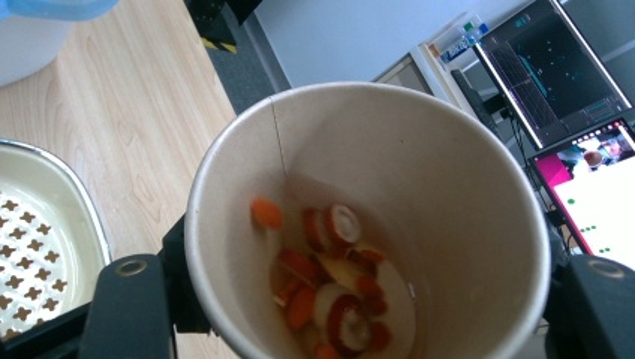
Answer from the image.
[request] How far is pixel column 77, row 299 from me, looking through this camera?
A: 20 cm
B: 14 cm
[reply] A
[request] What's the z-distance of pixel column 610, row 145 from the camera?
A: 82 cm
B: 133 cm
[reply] B
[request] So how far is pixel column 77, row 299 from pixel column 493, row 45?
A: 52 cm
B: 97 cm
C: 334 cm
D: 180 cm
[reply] D
